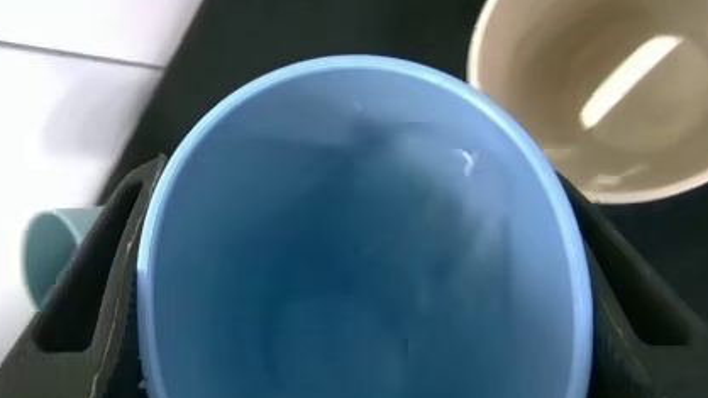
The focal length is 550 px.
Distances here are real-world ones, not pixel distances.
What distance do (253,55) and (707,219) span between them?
0.243 m

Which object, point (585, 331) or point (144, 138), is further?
point (144, 138)

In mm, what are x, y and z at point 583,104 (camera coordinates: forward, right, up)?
(243, 95, 40)

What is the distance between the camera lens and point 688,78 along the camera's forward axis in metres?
0.223

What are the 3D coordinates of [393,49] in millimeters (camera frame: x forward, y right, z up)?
(286, 19, 76)

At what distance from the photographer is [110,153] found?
42.0 cm

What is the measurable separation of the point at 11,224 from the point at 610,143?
407 mm

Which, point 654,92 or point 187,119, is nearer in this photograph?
point 654,92

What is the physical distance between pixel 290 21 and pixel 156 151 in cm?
14.6

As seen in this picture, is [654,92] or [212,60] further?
[212,60]

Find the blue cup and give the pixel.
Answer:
[359,287]

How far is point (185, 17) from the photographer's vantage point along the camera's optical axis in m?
0.393

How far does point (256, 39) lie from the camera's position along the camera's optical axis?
0.329 meters

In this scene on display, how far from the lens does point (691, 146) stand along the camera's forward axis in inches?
8.58

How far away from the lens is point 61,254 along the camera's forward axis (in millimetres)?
331

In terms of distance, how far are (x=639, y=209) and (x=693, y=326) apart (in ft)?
0.566

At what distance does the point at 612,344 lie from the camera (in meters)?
0.081

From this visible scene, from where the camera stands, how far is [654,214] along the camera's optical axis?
9.34 inches
